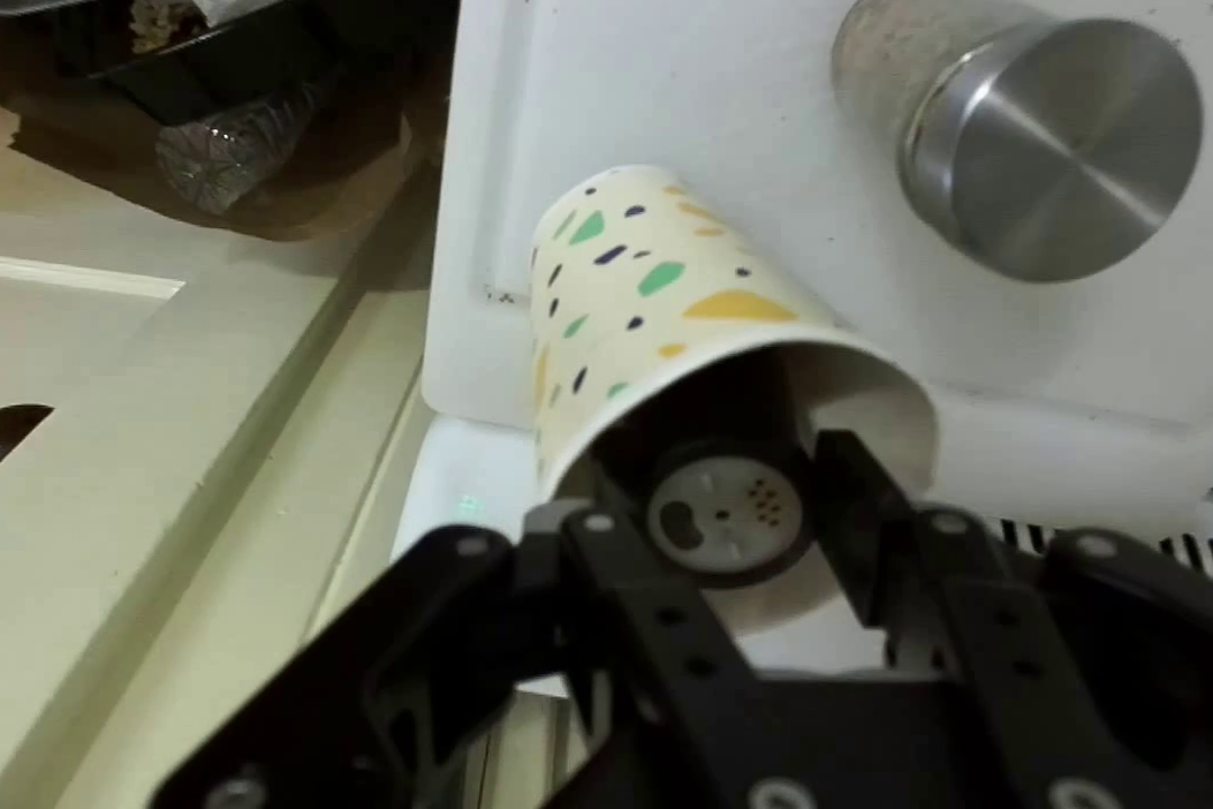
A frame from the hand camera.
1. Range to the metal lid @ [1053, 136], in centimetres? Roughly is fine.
14 centimetres
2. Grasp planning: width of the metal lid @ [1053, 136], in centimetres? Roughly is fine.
4 centimetres
